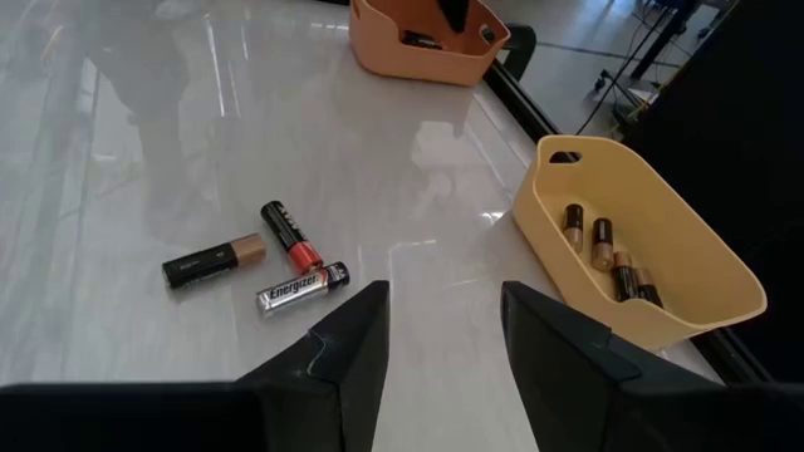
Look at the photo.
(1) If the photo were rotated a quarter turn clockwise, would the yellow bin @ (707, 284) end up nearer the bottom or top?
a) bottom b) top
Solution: a
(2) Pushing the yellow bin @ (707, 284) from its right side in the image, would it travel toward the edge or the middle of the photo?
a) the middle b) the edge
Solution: a
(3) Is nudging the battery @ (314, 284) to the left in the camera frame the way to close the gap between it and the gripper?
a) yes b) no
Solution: b
